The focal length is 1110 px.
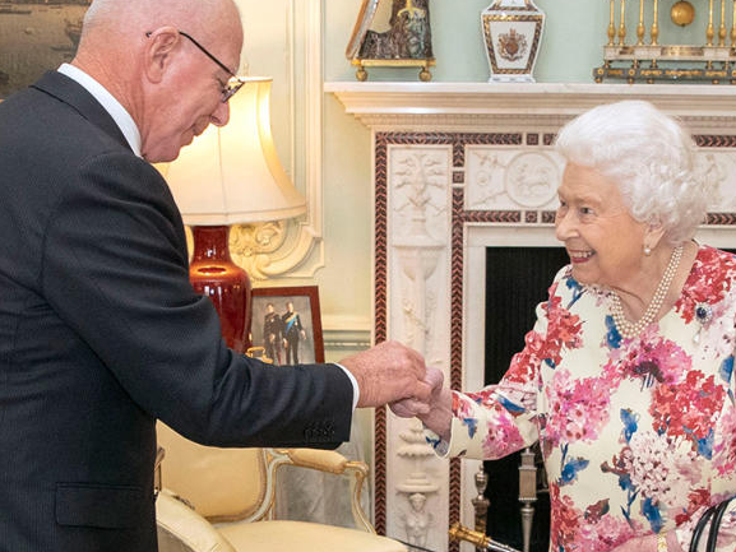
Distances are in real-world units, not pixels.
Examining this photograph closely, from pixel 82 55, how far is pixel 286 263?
7.86 feet

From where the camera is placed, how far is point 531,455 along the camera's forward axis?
3667mm

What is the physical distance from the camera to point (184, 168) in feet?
11.5

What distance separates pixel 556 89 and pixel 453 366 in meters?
1.05

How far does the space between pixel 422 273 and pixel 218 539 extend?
5.63 feet

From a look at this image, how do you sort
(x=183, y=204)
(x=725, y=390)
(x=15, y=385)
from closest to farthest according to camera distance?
(x=15, y=385), (x=725, y=390), (x=183, y=204)

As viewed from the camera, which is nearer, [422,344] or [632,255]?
[632,255]

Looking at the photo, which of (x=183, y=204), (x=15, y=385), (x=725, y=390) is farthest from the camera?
(x=183, y=204)

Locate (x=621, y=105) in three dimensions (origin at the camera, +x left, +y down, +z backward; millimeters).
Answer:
(-467, -314, -2036)

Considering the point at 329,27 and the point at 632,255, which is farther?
the point at 329,27

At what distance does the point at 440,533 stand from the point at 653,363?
224 cm

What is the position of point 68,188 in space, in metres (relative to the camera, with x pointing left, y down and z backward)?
(0.41, -0.12, -1.51)

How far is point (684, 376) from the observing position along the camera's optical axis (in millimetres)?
1988

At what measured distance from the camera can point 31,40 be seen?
392 cm

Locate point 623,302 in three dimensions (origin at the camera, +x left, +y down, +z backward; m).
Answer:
(-0.49, 0.05, -2.11)

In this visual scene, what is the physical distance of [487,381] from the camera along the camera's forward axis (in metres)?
4.19

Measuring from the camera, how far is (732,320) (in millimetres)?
1957

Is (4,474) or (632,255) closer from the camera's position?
(4,474)

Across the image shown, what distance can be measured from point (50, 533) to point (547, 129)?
8.78 ft

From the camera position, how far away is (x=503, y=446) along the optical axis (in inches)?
87.9

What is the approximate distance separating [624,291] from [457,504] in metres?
2.19

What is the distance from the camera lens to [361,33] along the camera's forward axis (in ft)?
12.3

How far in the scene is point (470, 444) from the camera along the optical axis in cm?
221
